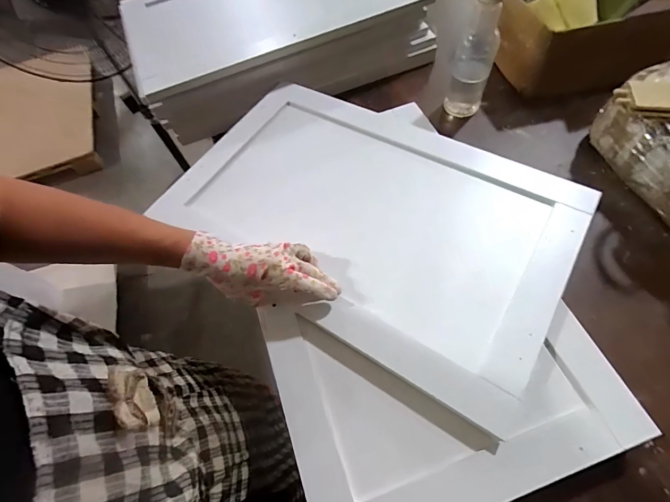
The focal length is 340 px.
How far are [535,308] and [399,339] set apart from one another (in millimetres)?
160

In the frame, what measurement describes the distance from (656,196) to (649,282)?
0.128 meters

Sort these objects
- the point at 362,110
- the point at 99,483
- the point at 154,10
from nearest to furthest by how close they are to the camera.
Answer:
the point at 99,483, the point at 362,110, the point at 154,10

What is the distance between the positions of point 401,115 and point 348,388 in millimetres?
442

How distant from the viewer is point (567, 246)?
0.426 metres

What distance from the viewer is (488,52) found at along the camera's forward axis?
52.5 cm

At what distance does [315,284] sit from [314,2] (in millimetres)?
816

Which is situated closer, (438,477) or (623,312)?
(438,477)

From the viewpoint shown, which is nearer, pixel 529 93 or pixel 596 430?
pixel 596 430

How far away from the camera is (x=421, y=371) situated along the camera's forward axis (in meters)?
0.384

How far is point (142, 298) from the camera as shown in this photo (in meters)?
1.359

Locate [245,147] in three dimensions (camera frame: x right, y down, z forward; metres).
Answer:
(-0.148, -0.173, 0.569)

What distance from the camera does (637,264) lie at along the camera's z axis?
0.457 m

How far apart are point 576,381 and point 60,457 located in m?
0.448

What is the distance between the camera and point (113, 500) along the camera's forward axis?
190 millimetres

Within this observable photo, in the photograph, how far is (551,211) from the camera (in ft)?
1.485

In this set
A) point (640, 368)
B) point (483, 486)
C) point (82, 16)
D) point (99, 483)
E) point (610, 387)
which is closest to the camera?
point (99, 483)

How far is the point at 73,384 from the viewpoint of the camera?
0.680 ft

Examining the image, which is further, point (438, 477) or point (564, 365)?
point (564, 365)

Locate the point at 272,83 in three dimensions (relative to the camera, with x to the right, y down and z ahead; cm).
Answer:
(-11.6, -31.2, 63.8)

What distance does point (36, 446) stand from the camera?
0.171 metres

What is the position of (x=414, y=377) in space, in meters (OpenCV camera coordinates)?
(0.089, 0.142, 0.383)

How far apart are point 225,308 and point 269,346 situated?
96.3 cm
